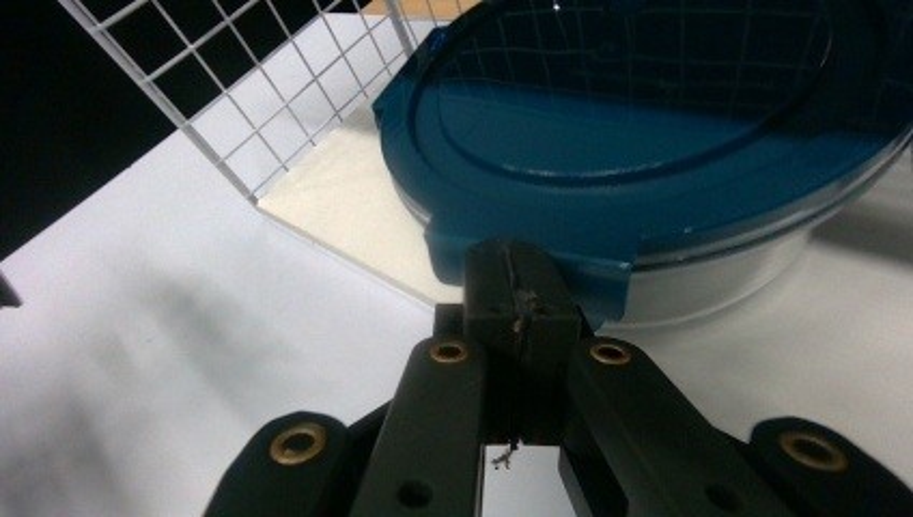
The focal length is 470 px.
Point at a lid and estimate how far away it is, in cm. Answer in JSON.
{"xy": [631, 134], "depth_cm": 10.5}
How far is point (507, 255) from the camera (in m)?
0.090
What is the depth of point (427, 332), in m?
0.199
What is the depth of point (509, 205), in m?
0.103
